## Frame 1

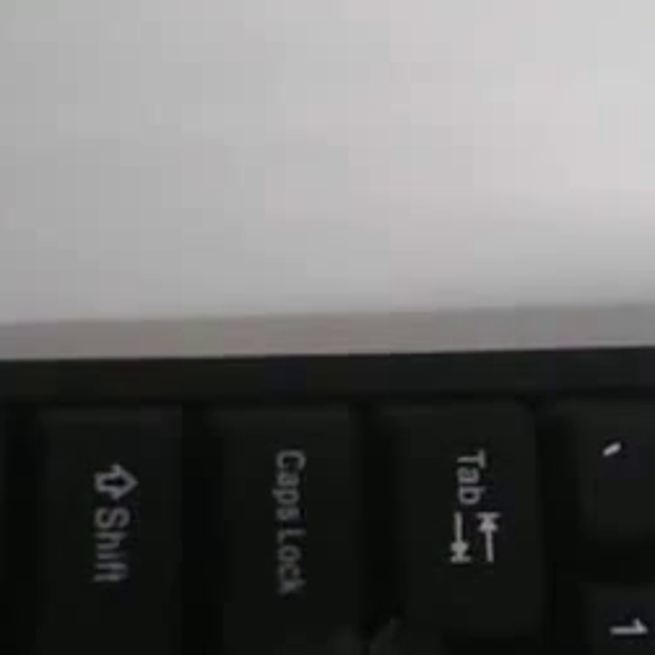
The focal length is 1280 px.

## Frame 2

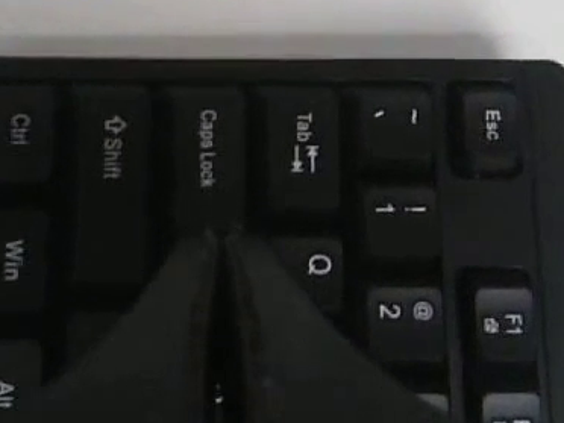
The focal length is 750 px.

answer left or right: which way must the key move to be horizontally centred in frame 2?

Right.

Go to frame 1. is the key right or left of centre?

Right.

